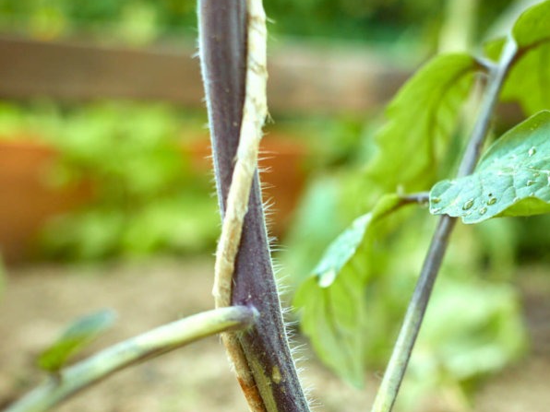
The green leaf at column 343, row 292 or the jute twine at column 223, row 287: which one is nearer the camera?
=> jute twine
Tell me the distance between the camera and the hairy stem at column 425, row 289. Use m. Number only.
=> 0.286
